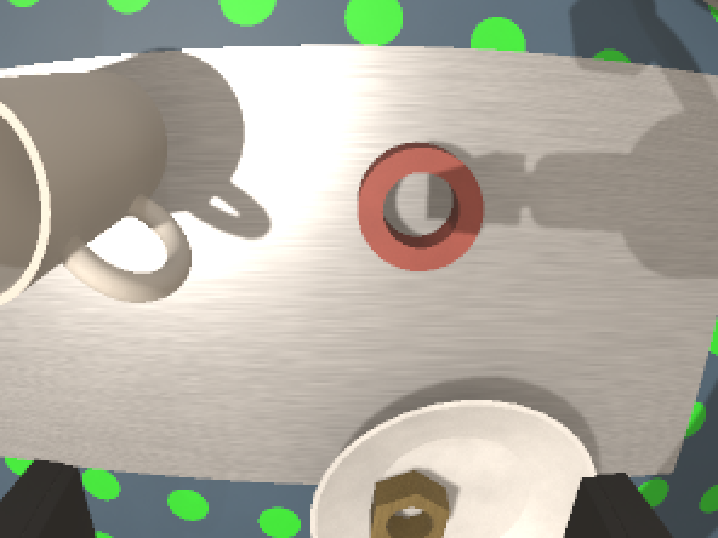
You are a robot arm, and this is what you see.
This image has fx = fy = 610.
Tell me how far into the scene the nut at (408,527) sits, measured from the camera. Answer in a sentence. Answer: The nut at (408,527) sits about 12.2 inches away.
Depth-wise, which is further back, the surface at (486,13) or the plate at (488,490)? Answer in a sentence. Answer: The plate at (488,490) is deeper.
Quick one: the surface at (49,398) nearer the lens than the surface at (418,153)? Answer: No.
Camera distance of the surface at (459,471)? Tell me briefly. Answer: Roughly 12.2 inches from the viewpoint.
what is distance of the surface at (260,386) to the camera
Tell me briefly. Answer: 11.7 inches, roughly.
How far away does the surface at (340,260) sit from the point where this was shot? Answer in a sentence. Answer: The camera is 10.8 inches from the surface at (340,260).
